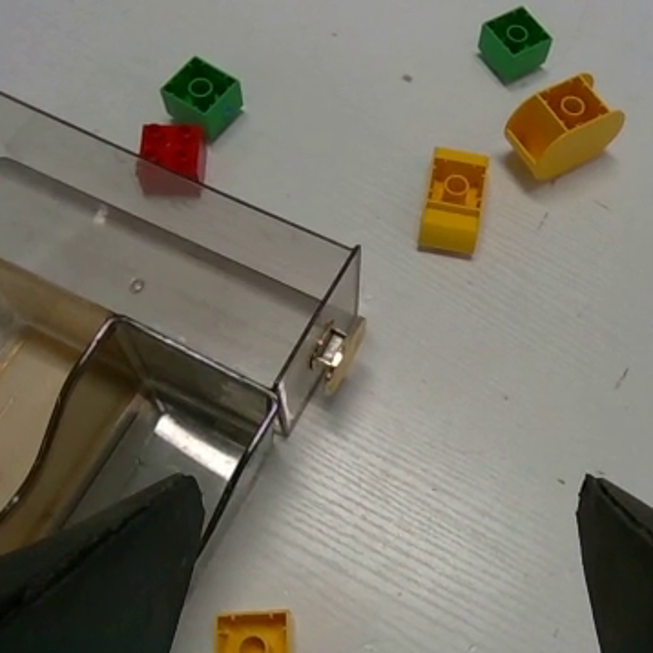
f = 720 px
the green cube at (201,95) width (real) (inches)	1.6
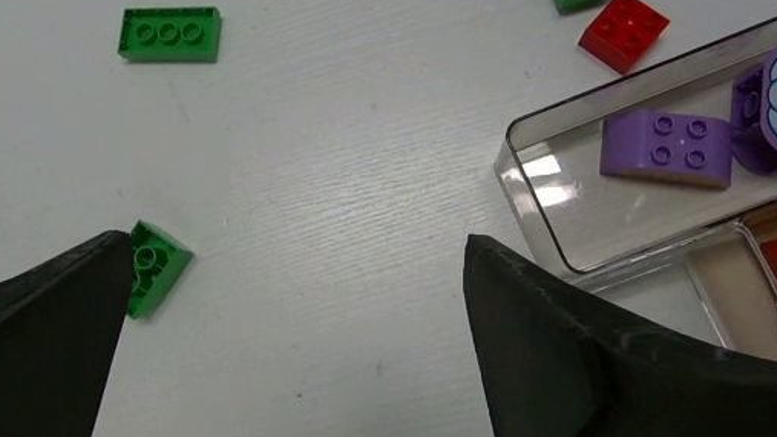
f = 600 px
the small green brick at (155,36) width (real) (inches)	1.4
